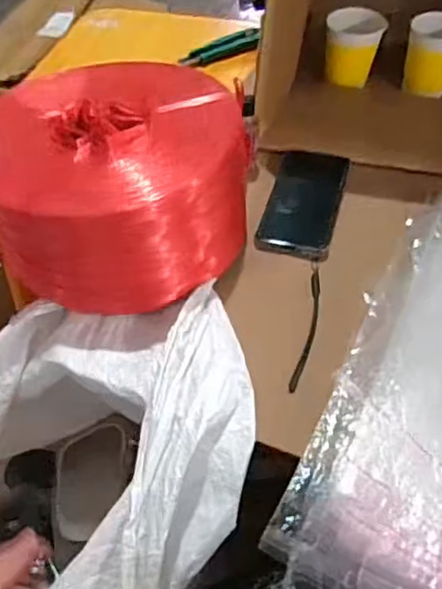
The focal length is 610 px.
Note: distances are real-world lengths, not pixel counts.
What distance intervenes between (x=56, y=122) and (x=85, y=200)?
105mm

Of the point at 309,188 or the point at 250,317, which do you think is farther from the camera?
the point at 309,188

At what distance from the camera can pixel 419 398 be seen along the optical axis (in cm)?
50.7

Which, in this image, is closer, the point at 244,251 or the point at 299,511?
the point at 299,511

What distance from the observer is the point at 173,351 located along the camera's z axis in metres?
0.546

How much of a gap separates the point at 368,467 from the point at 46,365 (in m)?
0.315

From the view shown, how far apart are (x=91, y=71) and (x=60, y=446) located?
19.54 inches

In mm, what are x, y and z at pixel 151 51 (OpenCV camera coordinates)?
(-113, -376, 996)

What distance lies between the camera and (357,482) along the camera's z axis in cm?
45.4

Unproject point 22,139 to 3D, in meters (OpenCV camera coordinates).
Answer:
(-0.197, -0.151, 0.607)

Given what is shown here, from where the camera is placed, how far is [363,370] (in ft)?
1.745

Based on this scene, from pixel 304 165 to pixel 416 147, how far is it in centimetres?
14.0

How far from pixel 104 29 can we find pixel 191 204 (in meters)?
0.610

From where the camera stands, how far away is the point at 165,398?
51.9cm

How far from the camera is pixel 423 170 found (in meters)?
0.757

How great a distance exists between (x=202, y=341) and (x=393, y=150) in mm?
386

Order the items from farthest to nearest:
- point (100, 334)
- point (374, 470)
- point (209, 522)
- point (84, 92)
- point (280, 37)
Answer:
point (280, 37) > point (84, 92) > point (100, 334) > point (209, 522) > point (374, 470)

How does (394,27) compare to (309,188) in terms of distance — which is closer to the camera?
(309,188)

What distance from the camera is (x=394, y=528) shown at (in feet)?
1.418

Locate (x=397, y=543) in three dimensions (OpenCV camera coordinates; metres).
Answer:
(0.123, 0.176, 0.427)

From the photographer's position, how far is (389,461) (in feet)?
1.519

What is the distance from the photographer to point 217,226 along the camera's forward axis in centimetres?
62.5

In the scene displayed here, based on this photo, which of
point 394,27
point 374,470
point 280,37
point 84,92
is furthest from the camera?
point 394,27
